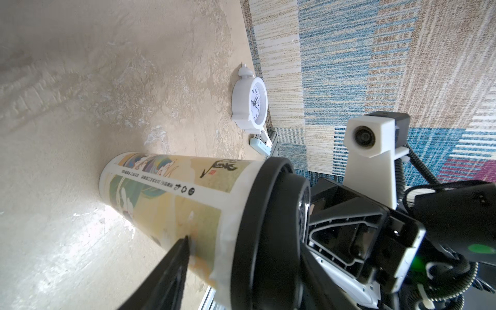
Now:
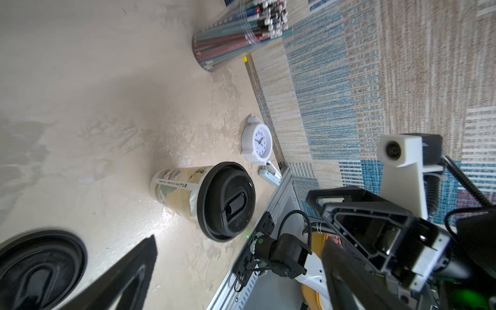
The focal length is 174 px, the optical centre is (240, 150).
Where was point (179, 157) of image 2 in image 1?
[144, 128]
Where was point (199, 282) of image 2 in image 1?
[188, 290]
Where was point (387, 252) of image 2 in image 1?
moved
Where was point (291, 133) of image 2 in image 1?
[284, 93]
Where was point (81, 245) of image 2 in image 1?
out of view
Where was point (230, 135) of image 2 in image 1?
[218, 92]
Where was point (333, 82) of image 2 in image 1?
[353, 24]
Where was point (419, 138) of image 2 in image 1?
moved
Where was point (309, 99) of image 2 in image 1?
[317, 48]
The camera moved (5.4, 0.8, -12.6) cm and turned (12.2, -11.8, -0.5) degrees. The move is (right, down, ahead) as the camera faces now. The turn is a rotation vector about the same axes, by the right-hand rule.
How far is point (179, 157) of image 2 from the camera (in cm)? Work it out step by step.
Same point in image 1: (144, 128)
Lens distortion: small
Corrected for the turn = (144, 128) rotated by (-12.2, 11.8, 0.5) degrees = (187, 165)
Disparity in x = 187 - 179 = 8 px, too small to triangulate
Depth ≈ 34.8 cm
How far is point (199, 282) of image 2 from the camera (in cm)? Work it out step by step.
Same point in image 1: (188, 290)
Lens distortion: small, but non-square pixels can throw off triangulation
Depth ≈ 37.0 cm
